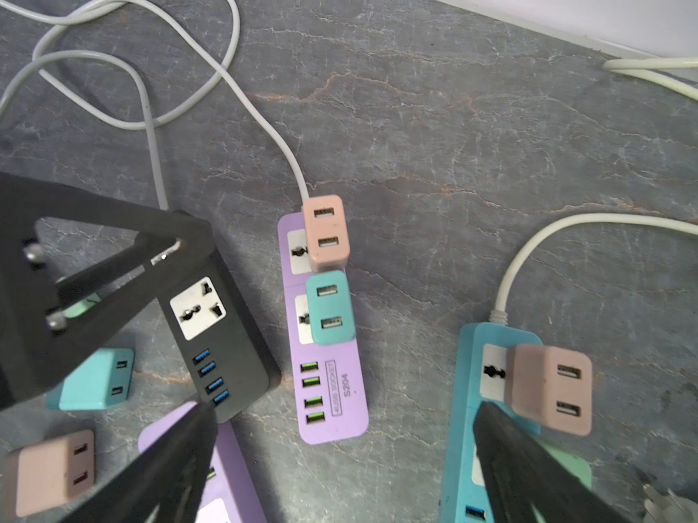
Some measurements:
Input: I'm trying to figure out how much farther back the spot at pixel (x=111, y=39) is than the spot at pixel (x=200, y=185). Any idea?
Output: 4.6 centimeters.
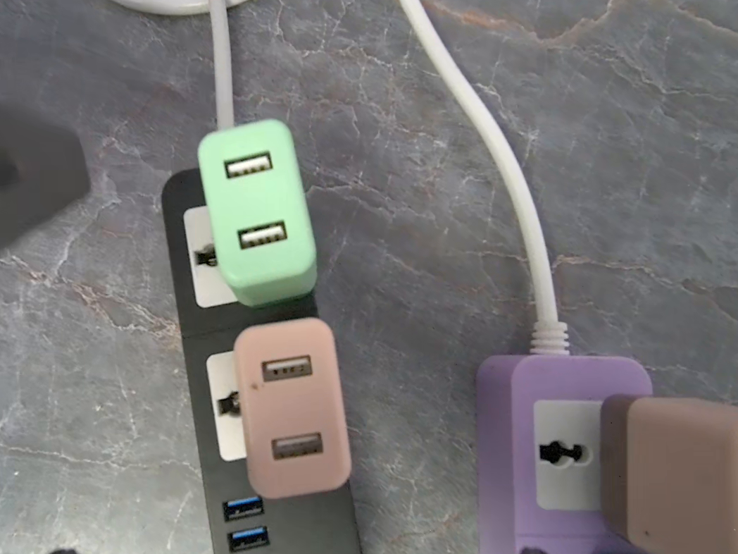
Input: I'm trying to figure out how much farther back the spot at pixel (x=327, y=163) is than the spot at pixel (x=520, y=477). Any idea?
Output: 4.1 centimeters.
